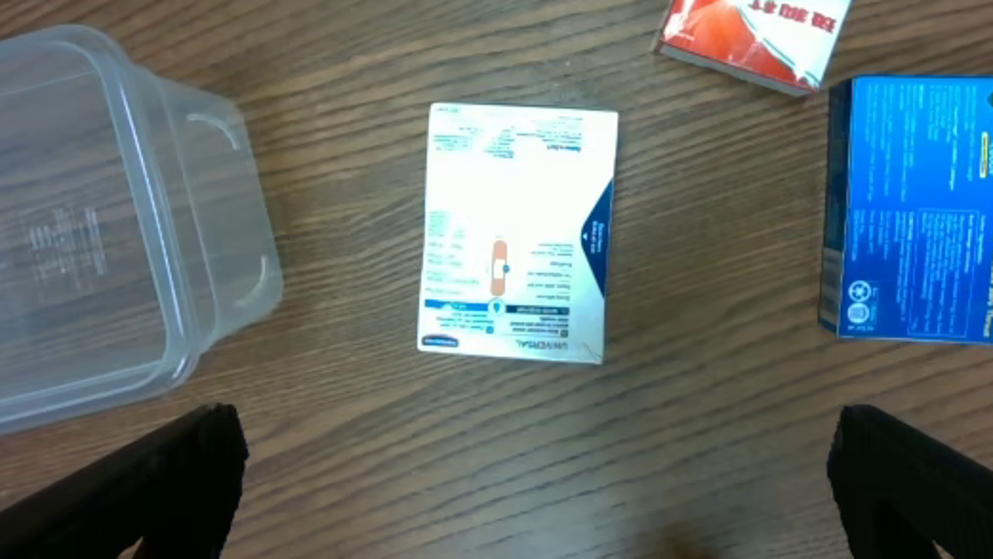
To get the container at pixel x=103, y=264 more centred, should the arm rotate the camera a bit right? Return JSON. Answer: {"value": "no"}
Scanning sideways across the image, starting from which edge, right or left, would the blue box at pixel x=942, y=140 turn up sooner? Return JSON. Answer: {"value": "right"}
